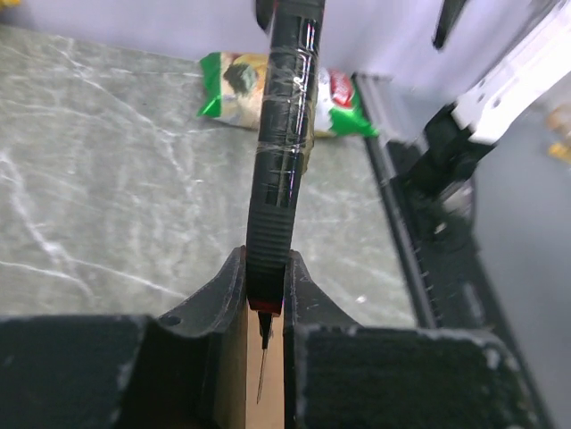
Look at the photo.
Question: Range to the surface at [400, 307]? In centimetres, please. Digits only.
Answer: 45.8

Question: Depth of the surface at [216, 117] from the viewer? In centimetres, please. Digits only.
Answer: 48.6

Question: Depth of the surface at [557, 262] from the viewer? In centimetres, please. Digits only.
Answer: 59.5

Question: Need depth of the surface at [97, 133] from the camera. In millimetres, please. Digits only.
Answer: 466

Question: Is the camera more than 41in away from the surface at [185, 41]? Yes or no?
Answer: no

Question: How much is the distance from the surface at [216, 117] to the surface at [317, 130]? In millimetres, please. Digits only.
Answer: 153

